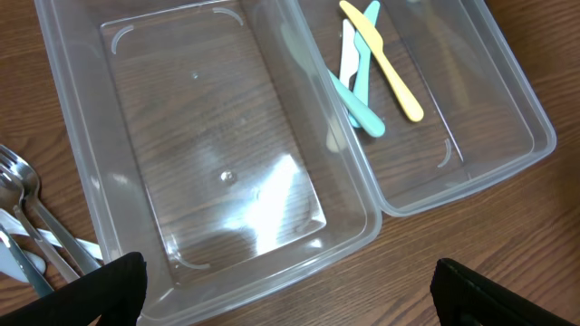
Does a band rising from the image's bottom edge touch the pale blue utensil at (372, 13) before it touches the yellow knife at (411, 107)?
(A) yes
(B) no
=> (B) no
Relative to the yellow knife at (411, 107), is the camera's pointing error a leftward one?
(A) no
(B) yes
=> (B) yes
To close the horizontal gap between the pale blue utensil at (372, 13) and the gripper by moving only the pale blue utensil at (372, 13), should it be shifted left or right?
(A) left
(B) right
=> (A) left
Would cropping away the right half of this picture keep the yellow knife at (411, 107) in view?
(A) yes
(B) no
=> (B) no
